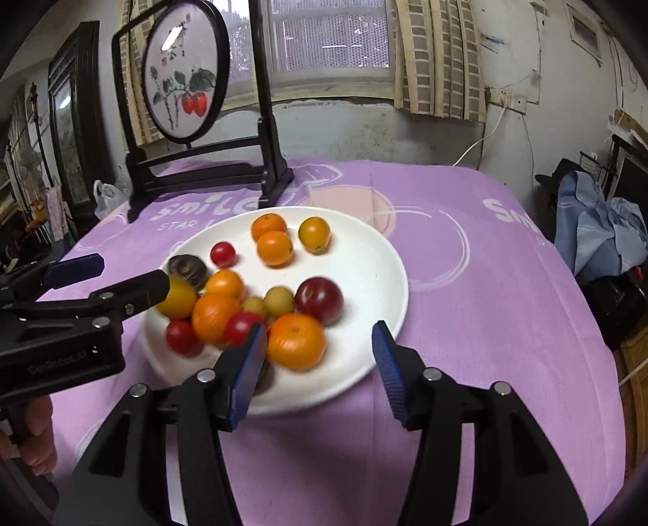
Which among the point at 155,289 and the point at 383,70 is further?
the point at 383,70

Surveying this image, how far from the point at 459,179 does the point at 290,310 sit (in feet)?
1.325

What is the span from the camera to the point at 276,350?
0.163 meters

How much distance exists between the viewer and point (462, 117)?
63.1cm

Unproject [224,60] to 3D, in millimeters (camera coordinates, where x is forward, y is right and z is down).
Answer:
(241, -136, -286)

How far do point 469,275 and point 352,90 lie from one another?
87.2 cm

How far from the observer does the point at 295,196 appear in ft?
1.335

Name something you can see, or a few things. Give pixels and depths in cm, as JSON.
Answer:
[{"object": "white plate", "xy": [385, 251], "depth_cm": 24.2}, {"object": "round painted screen", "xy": [182, 81], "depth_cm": 29.2}, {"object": "red plum", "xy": [319, 300], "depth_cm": 18.8}]

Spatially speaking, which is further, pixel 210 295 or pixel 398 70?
pixel 398 70

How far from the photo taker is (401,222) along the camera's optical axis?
308 mm

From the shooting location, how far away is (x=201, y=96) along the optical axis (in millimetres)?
300

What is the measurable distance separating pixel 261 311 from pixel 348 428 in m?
0.114

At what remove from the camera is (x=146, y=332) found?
0.173m

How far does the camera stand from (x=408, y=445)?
0.414 feet

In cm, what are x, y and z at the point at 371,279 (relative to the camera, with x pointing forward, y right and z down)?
(24.2, 4.9, 1.5)

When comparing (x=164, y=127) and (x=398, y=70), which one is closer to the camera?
(x=164, y=127)

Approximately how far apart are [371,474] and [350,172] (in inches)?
17.55

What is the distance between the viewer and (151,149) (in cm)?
101.3
